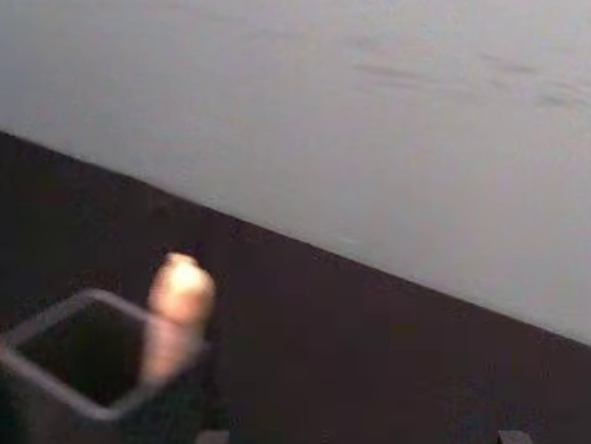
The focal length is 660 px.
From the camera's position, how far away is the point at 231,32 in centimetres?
54.5

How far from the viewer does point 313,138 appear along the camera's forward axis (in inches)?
21.05

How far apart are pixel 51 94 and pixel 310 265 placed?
1.204ft

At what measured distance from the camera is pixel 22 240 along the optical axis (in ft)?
1.855

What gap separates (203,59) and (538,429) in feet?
1.294

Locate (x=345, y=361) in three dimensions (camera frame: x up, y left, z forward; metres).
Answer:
(-0.092, -0.034, 0.434)

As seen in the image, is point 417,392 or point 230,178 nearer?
point 417,392

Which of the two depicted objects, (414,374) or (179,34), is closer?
(414,374)

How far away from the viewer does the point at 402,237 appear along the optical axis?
1.707 ft

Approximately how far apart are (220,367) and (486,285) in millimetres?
209

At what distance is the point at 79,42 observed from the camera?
0.660 meters

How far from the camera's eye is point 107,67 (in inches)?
25.56

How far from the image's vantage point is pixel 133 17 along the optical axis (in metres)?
0.604

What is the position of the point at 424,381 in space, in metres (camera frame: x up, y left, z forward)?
(-0.102, -0.083, 0.417)

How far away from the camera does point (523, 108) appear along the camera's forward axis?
426mm

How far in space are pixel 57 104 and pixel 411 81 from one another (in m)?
0.419

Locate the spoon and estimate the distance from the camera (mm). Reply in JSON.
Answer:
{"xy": [181, 295], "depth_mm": 228}

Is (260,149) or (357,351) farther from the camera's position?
(260,149)
